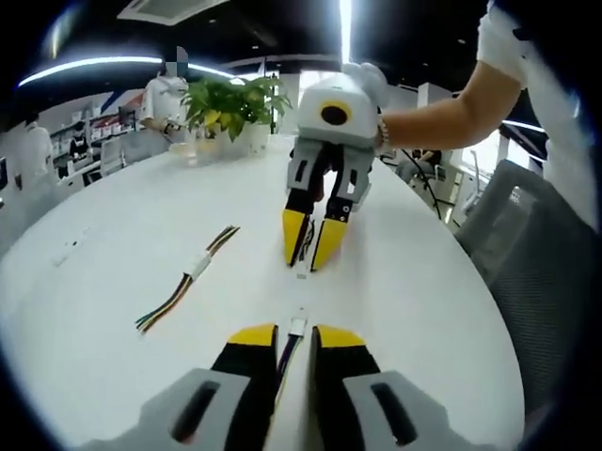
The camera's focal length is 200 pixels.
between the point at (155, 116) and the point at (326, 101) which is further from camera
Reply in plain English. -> For the point at (155, 116) versus the point at (326, 101), the deeper object is the point at (155, 116).
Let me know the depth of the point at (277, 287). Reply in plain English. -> In camera coordinates, the point at (277, 287) has a depth of 158 mm.
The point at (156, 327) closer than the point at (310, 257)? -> Yes.
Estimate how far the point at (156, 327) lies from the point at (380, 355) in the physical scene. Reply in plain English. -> Straight-line distance, the point at (380, 355) to the point at (156, 327): 160 mm.
